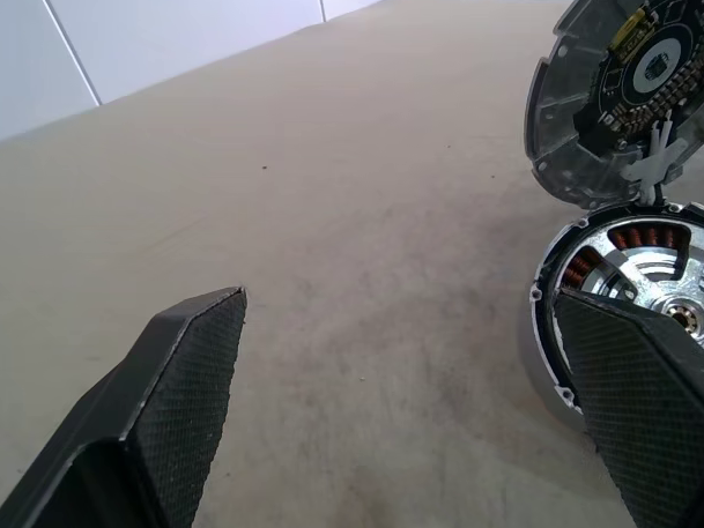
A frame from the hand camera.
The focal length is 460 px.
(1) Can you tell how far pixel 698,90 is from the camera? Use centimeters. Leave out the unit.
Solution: 14.3
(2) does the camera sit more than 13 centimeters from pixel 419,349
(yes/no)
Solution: yes
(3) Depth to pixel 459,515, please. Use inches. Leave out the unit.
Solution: 5.3
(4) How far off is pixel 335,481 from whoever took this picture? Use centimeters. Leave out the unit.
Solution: 14.9
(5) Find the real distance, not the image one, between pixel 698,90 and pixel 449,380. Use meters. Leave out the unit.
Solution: 0.128
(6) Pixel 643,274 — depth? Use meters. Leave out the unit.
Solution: 0.150
